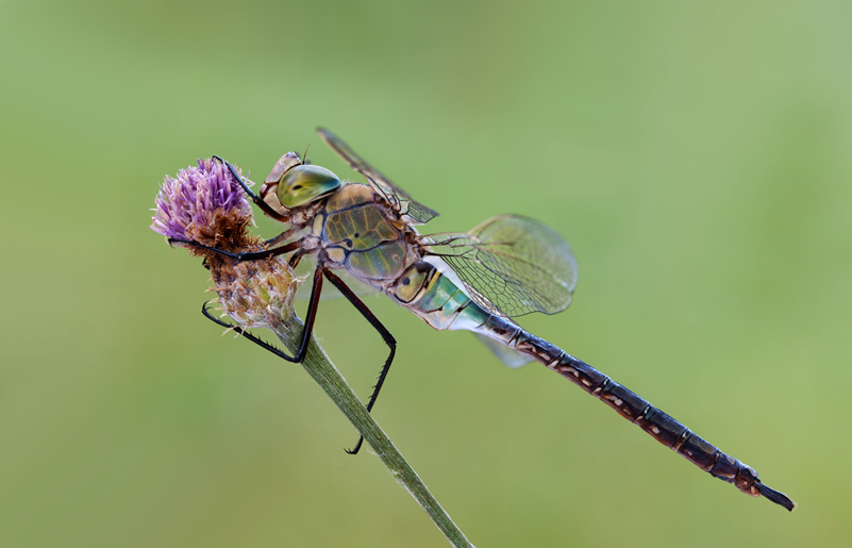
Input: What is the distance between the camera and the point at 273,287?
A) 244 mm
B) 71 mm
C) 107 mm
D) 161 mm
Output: B)
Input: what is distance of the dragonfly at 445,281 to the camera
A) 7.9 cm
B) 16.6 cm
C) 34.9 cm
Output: A)
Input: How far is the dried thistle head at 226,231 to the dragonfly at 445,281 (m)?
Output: 0.025 m.
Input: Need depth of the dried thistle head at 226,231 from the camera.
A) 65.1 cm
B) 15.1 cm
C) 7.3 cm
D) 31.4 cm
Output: C)
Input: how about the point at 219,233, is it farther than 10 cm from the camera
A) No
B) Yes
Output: A)
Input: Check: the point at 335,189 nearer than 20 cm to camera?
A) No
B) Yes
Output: B)
